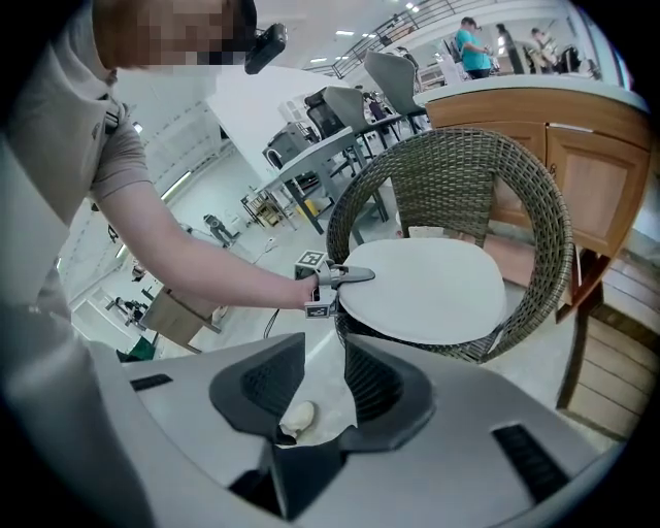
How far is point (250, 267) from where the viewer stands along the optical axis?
300 mm

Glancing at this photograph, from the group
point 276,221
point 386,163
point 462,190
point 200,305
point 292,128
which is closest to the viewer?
point 462,190

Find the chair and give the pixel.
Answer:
(539, 236)

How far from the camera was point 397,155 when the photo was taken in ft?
1.19

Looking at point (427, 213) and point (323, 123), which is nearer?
point (427, 213)

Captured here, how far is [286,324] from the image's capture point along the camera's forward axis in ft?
3.44

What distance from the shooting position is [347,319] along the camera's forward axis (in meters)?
0.37

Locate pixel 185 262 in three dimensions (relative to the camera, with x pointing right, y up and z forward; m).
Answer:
(-0.258, -0.006, 0.222)

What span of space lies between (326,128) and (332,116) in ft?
0.59

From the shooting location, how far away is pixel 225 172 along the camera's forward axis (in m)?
4.42

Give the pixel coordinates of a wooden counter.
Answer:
(578, 156)

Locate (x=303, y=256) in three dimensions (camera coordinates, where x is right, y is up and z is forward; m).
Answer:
(-0.064, 0.008, 0.398)

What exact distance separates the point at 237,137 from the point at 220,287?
301.4cm

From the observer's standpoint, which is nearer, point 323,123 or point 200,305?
point 200,305

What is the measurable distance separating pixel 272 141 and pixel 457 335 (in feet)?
9.93

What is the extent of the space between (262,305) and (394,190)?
18.57 inches

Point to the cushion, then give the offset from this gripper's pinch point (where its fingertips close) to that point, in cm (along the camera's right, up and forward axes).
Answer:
(422, 288), offset (23.9, -1.8, 24.1)

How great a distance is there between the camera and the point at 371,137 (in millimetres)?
3090

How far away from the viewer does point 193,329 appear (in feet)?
4.02

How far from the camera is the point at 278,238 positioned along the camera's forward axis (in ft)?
7.91
